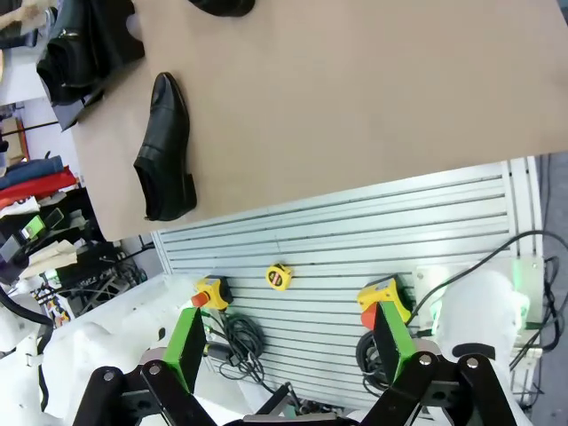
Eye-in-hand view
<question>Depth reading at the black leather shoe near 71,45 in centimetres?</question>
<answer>46.6</answer>
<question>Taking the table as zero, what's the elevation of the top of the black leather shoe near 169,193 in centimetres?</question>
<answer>9.1</answer>
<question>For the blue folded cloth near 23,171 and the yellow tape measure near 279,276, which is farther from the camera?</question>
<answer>blue folded cloth</answer>
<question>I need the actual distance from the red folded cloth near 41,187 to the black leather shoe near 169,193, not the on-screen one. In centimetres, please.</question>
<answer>145.7</answer>
